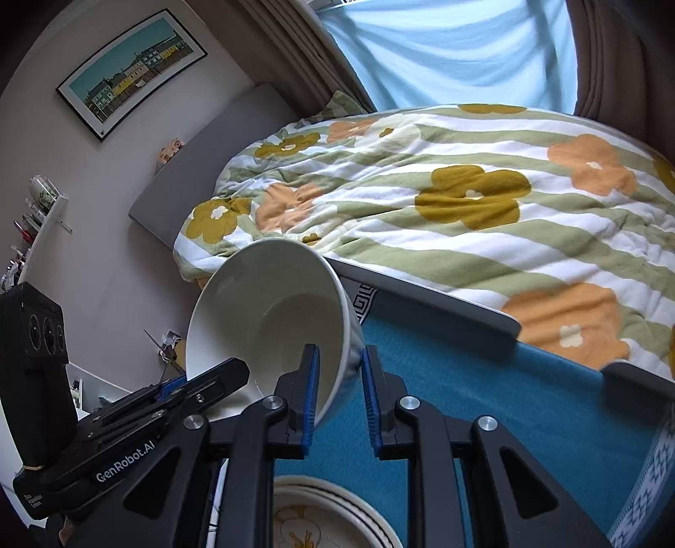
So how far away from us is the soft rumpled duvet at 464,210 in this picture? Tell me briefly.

480 mm.

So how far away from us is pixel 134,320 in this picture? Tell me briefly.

936 mm.

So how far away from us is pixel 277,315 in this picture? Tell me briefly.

162 mm.

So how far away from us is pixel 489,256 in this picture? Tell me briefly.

393 mm.

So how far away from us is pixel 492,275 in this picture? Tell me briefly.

385 mm.

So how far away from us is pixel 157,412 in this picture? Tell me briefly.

78 mm.

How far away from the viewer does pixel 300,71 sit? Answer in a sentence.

Pixel 300,71 sits about 1006 mm away.

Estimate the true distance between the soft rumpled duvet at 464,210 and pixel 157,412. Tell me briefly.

Looks like 566 mm.

